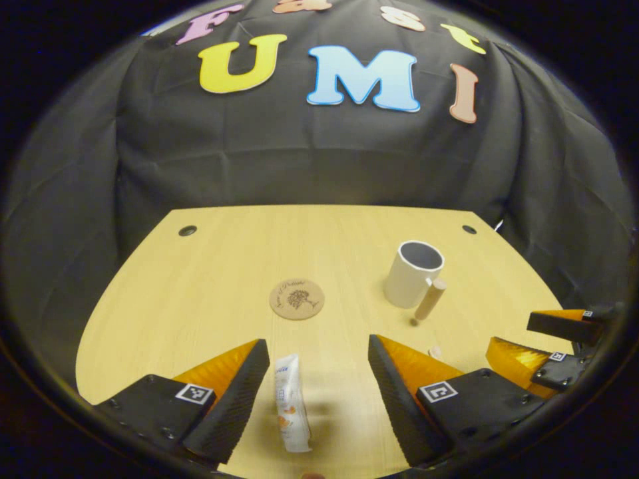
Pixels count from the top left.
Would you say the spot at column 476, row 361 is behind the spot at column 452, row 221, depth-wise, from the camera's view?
Nope
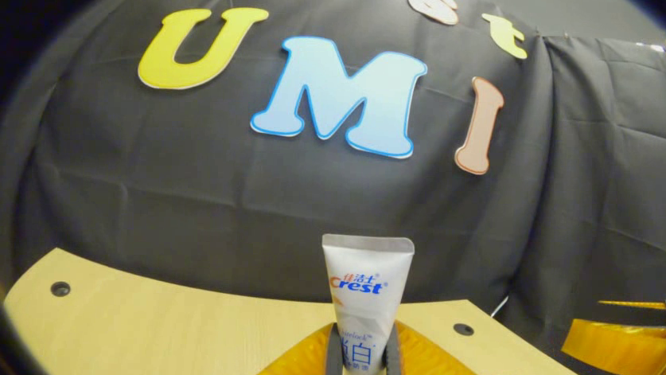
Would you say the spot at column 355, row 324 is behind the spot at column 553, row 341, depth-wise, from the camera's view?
Nope
